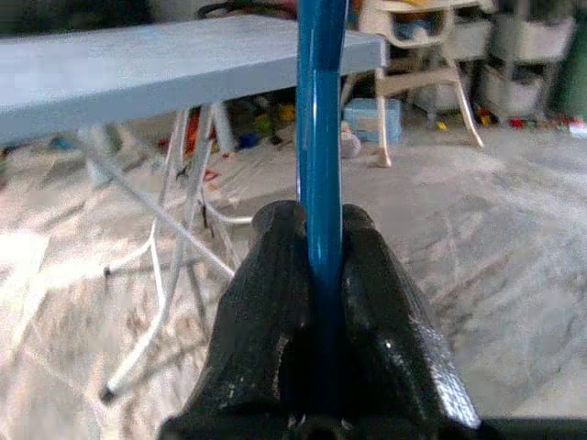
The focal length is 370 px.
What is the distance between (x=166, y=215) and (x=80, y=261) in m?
0.78

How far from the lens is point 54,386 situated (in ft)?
3.12

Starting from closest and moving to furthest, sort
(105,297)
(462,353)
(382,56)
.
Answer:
(382,56), (462,353), (105,297)

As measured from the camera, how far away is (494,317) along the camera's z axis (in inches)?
39.07

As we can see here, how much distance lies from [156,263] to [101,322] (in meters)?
0.25

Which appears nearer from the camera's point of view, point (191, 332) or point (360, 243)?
point (360, 243)

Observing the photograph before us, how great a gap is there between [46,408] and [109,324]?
0.25m

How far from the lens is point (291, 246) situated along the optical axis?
0.223 ft

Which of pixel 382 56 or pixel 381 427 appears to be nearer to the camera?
pixel 381 427

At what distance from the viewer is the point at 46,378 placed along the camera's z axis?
0.97 m

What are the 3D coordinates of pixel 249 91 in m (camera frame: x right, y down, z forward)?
(-0.064, -0.185, 0.548)

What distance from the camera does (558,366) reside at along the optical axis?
0.87 metres

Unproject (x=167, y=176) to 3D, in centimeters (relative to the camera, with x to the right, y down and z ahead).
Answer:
(-36.5, -11.8, 109.2)

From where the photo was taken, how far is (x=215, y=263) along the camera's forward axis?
885 millimetres

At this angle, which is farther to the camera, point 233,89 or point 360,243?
point 233,89

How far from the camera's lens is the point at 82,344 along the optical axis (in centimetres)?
105.3

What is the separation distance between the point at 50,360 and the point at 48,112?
2.736 ft

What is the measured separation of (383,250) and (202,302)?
1137 millimetres

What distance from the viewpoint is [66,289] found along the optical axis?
4.085ft

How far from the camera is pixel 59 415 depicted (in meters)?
0.89

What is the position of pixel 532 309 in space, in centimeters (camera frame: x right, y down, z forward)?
(64.8, 25.0, 100.2)

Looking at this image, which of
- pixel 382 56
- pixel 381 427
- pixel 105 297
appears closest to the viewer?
pixel 381 427

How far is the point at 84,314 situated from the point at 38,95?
855 mm
